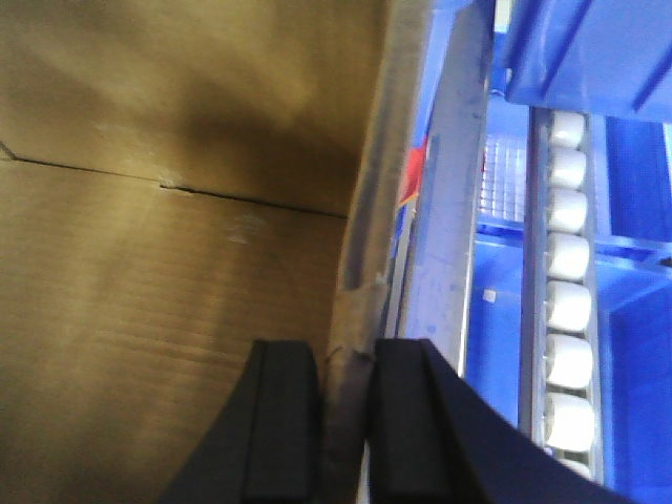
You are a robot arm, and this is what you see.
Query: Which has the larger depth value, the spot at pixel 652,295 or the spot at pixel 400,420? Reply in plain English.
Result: The spot at pixel 652,295.
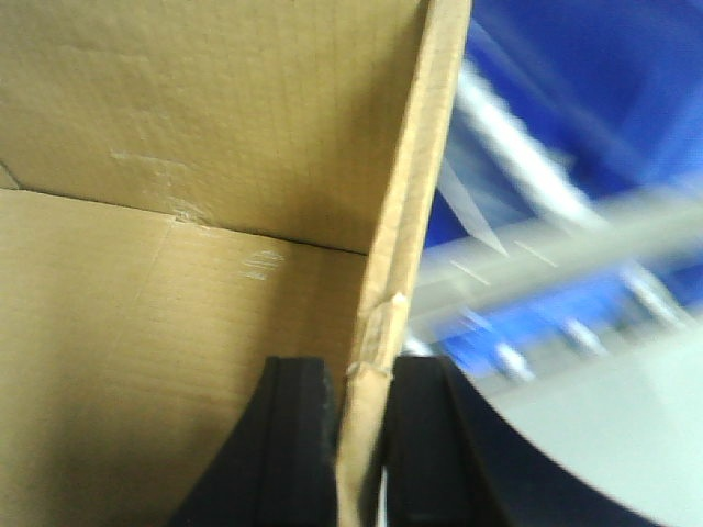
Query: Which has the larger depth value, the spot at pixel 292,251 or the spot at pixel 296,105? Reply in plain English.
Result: The spot at pixel 292,251.
